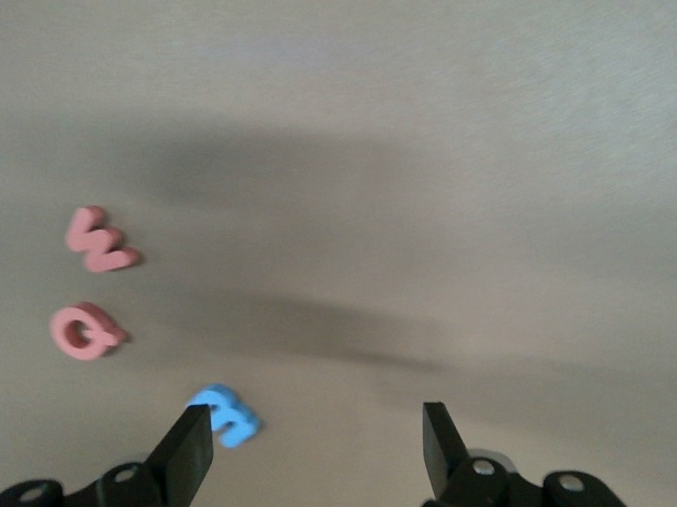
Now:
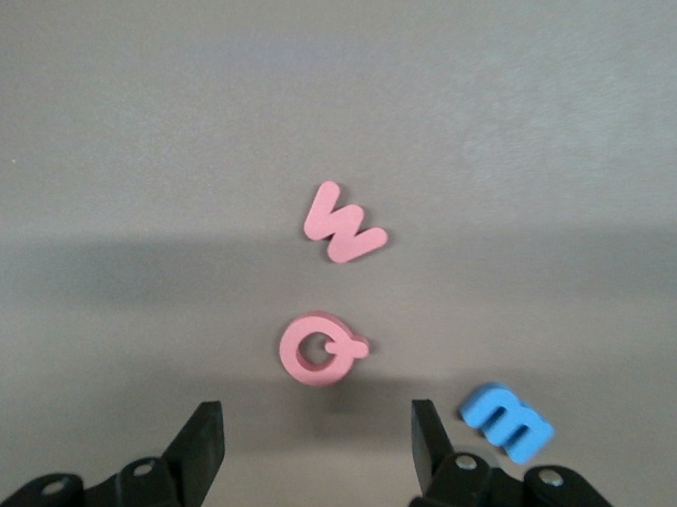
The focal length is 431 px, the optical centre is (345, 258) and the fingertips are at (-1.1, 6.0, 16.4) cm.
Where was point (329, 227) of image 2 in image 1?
[83, 244]
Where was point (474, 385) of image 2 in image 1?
[200, 383]
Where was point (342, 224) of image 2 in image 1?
[94, 243]
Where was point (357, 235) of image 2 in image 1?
[108, 253]
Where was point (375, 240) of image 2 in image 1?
[123, 259]
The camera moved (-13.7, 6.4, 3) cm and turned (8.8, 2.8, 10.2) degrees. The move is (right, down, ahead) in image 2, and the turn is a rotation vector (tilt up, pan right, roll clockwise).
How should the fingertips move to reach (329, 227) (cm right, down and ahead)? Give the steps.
Match in image 1: (83, 244)
Lens distortion: small
Corrected for the turn = (83, 244) rotated by (-8.8, -2.8, -10.2) degrees = (57, 362)
Disparity in x = 57 - 329 = -272 px
Pixels from centre = 57 - 345 = -288 px
Depth = (focal length × move right - pixels from centre × move ahead) / disparity = (431 × (-13.7) - (-288) × 3) / (-272) = (-5904.7 - (-864)) / (-272) = -5040.7 / (-272) = 18.5 cm
Right of the camera = (x - centre x) × depth / focal length = (329 - 345) × 18.5 / 431 = -0.7 cm
Down from the camera = (y - centre y) × depth / focal length = (227 - 258) × 18.5 / 431 = -1.3 cm
Offset = (right, down, depth) - fingertips = (-0.7, -1.3, 18.5) - (-1.1, 6.0, 16.4) = (0.4, -7.3, 2.1) cm
Would closing now pinch that exact spot? no
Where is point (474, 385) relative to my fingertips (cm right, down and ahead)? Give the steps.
Match in image 1: (200, 383)
Lens distortion: small
Corrected for the turn = (200, 383) rotated by (-8.8, -2.8, -10.2) degrees = (199, 490)
Disparity in x = 199 - 474 = -275 px
Pixels from centre = 199 - 345 = -146 px
Depth = (focal length × move right - pixels from centre × move ahead) / disparity = (431 × (-13.7) - (-146) × 3) / (-275) = (-5904.7 - (-438)) / (-275) = -5466.7 / (-275) = 19.9 cm
Right of the camera = (x - centre x) × depth / focal length = (474 - 345) × 19.9 / 431 = 6.0 cm
Down from the camera = (y - centre y) × depth / focal length = (385 - 258) × 19.9 / 431 = 5.9 cm
Offset = (right, down, depth) - fingertips = (6.0, 5.9, 19.9) - (-1.1, 6.0, 16.4) = (7.1, -0.1, 3.5) cm
Would closing now pinch that exact spot? no
